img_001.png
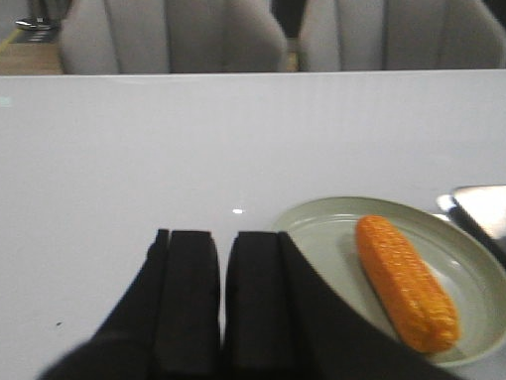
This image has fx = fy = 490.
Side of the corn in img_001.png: right.
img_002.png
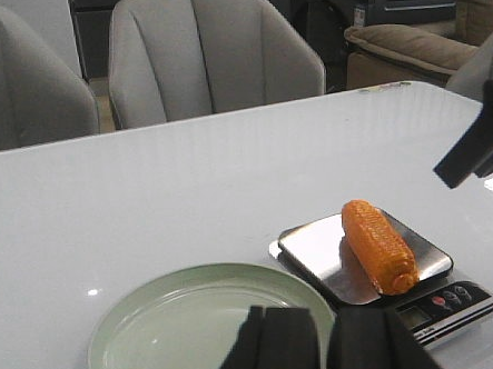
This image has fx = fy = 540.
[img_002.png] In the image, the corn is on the right.
